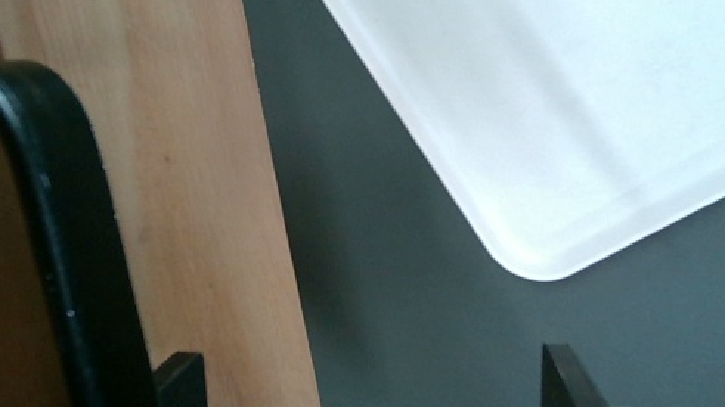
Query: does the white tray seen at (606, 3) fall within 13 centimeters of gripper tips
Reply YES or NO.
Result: NO
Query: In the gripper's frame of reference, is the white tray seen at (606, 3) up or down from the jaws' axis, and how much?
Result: 11.5 centimeters up
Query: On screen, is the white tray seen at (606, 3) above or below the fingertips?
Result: above
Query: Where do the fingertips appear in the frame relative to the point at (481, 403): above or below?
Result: above
